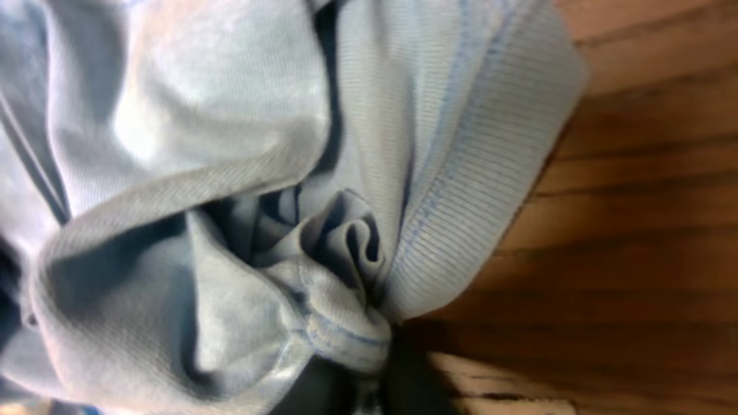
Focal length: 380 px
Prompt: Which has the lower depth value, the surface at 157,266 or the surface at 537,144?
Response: In this photo, of the surface at 157,266 and the surface at 537,144, the one closer to the camera is the surface at 537,144.

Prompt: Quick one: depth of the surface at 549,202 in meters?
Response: Seen from the camera, the surface at 549,202 lies at a depth of 0.081 metres.

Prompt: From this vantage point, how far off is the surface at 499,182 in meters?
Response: The distance between the camera and the surface at 499,182 comes out to 0.082 metres.

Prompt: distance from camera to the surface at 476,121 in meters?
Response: Relative to the camera, the surface at 476,121 sits at a depth of 0.080 metres.

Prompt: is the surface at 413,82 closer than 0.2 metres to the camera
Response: Yes

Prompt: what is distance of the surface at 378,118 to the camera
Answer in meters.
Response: The surface at 378,118 is at a depth of 0.087 metres.

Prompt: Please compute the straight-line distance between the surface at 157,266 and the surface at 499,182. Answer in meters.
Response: The surface at 157,266 and the surface at 499,182 are 0.093 metres apart.

